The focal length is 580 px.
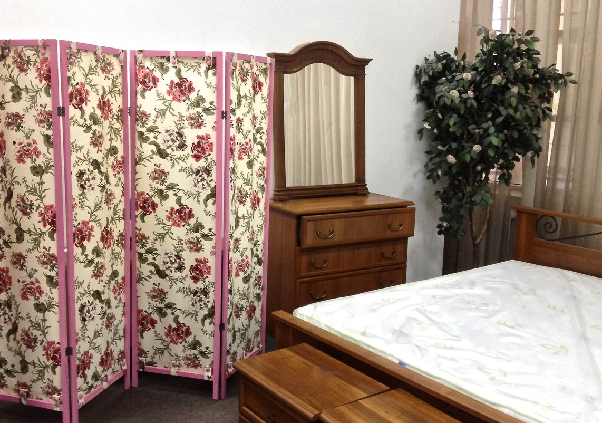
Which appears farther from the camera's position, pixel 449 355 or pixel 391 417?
pixel 449 355

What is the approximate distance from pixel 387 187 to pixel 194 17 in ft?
5.42

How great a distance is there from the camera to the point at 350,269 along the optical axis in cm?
325

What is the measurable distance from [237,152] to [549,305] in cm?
145

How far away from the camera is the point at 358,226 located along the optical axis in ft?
10.4

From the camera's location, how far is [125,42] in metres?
2.77

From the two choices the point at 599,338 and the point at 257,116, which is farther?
the point at 257,116

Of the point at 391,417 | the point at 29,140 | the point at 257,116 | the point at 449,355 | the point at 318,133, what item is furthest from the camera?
the point at 318,133

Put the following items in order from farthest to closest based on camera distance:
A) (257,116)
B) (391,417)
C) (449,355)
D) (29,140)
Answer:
1. (257,116)
2. (29,140)
3. (449,355)
4. (391,417)

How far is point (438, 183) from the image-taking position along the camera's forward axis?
4.11 meters

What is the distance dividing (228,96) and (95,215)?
2.40 ft

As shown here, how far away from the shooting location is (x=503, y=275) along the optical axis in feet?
9.23

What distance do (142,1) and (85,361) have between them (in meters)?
1.66

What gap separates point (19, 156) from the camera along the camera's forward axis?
2.18 meters

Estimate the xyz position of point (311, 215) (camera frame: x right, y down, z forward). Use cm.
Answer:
(6, 2, 300)

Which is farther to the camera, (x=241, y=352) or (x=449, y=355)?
(x=241, y=352)

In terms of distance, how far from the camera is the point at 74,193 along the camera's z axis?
220 cm

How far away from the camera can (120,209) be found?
2.50 m

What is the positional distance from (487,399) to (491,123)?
7.29ft

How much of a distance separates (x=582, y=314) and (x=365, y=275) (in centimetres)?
126

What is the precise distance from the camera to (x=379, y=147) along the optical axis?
12.4ft

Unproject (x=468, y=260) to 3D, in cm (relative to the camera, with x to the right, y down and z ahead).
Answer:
(122, 36, 426)

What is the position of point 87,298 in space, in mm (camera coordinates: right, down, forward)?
(-844, 345, 2300)
